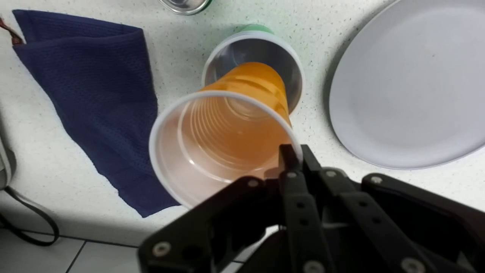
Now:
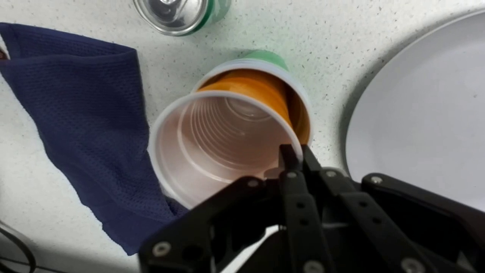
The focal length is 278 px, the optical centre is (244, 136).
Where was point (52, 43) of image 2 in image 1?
[65, 26]
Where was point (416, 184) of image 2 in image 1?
[389, 134]
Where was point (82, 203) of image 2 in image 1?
[99, 173]
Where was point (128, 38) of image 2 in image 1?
[135, 19]
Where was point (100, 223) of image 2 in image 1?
[116, 190]
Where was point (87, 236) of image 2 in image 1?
[104, 204]
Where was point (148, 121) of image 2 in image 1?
[156, 94]
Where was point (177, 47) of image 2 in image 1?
[180, 25]
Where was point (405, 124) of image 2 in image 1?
[378, 83]
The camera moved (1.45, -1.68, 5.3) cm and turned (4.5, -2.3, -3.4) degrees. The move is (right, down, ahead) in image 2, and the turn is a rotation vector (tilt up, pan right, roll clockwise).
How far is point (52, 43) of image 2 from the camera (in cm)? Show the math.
Same point in image 1: (65, 26)
Lens distortion: small
Corrected for the turn = (65, 26) rotated by (-4.5, 2.3, 3.4) degrees = (91, 43)
Disparity in x = 91 − 52 = 39 px
Pixels from centre = 91 − 244 = -153 px
Depth = (focal length × move right − pixels from centre × move ahead) / disparity = (278 × 1.45 − (-153) × 5.3) / 39 = (403.1 − (-810.9)) / 39 = 1214 / 39 = 31.1 cm
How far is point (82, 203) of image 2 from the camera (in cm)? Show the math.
Same point in image 1: (99, 173)
Lens distortion: small
Corrected for the turn = (99, 173) rotated by (-4.5, 2.3, 3.4) degrees = (109, 186)
Disparity in x = 109 − 82 = 27 px
Pixels from centre = 109 − 244 = -135 px
Depth = (focal length × move right − pixels from centre × move ahead) / disparity = (278 × 1.45 − (-135) × 5.3) / 27 = (403.1 − (-715.5)) / 27 = 1118.6 / 27 = 41.4 cm
